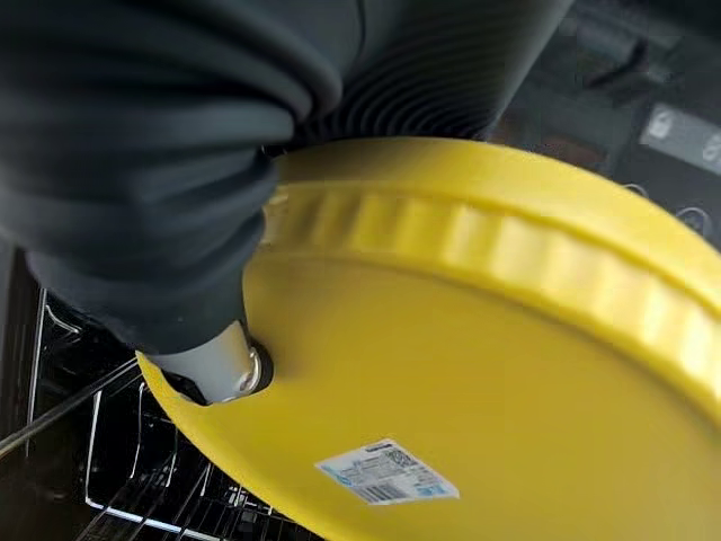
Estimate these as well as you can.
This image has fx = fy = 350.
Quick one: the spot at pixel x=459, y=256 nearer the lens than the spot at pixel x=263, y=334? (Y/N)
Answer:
Y
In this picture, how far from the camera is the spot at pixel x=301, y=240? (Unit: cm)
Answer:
8
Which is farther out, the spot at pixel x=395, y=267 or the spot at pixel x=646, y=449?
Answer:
spot at pixel x=646, y=449
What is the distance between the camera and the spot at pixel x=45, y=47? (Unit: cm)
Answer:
3
